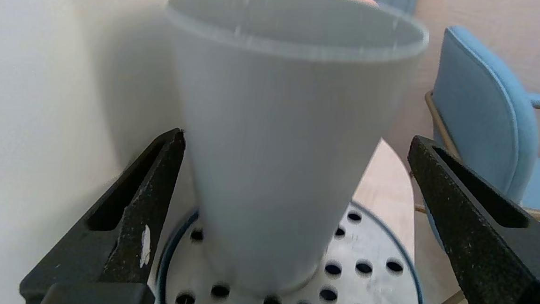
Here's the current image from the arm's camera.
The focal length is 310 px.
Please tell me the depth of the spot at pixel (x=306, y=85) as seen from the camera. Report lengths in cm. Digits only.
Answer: 7.8
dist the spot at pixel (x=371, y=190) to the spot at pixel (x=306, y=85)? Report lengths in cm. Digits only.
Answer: 22.6
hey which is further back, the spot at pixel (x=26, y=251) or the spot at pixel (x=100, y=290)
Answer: spot at pixel (x=26, y=251)
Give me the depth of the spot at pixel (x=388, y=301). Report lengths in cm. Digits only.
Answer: 13.9
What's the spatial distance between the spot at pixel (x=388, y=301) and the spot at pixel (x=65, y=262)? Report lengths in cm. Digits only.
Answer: 13.0
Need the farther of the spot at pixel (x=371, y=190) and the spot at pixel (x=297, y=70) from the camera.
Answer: spot at pixel (x=371, y=190)
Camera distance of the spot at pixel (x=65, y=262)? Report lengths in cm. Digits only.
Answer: 7.2
